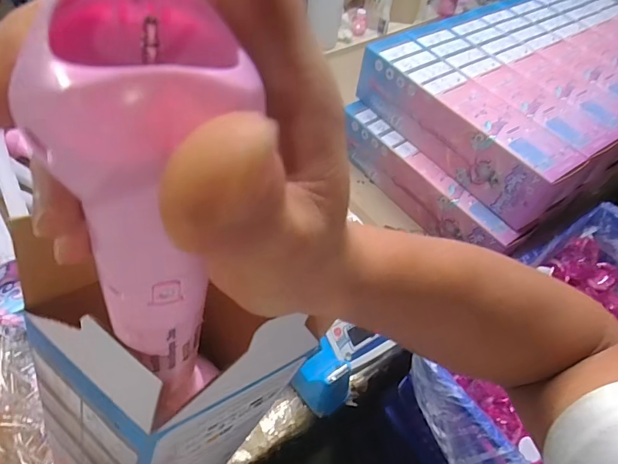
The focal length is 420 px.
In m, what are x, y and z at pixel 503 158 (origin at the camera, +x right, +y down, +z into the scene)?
(0.301, -0.113, 0.648)

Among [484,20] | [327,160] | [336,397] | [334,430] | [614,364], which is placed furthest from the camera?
[334,430]

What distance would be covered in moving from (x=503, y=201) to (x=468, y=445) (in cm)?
36.9

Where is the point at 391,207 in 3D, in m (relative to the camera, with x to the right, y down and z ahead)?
(0.166, -0.049, 0.846)

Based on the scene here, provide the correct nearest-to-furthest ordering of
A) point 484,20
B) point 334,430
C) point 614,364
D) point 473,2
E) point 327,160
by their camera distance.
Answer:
point 327,160 → point 614,364 → point 484,20 → point 334,430 → point 473,2

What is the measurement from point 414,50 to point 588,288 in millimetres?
548

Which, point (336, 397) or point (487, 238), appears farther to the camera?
point (487, 238)

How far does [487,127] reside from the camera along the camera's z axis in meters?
0.662

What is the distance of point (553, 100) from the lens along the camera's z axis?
0.727m

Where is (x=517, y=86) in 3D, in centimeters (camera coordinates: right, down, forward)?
(36.9, -25.9, 74.4)

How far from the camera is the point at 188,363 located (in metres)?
0.189

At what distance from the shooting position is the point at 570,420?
0.690 ft

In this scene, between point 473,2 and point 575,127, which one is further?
point 473,2

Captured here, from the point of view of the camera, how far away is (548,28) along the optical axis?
90.6cm

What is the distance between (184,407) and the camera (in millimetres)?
192

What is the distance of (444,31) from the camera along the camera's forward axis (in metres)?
0.844

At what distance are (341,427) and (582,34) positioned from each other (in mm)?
1166

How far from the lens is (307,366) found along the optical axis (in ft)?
1.899

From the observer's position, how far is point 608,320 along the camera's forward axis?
244 millimetres

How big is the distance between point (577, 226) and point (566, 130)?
0.182 metres

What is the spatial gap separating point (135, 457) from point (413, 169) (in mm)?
665

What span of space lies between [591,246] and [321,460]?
0.913 m
